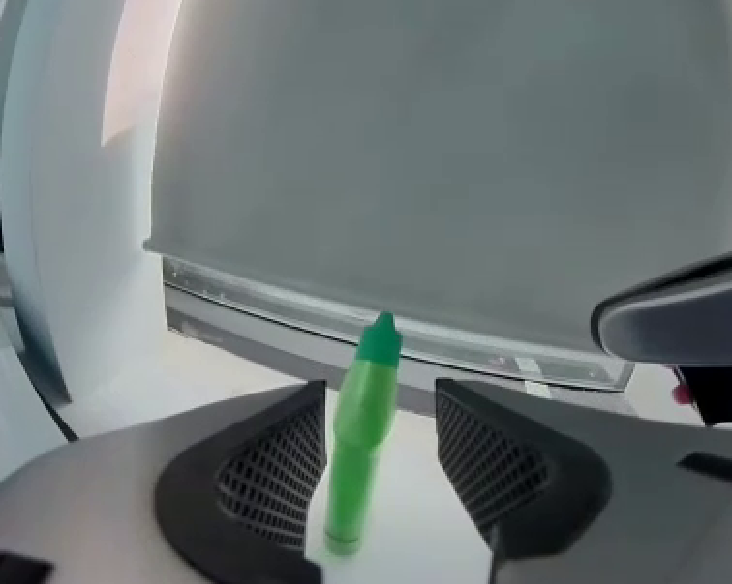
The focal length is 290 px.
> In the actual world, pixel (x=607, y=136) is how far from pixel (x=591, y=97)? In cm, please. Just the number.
3.8
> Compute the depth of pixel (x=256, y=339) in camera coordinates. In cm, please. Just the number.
49.3
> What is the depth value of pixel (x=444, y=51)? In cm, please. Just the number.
20.8
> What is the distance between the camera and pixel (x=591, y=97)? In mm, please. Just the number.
181
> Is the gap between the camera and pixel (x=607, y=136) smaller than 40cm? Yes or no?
yes
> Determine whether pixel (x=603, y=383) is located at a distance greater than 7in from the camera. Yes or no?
yes
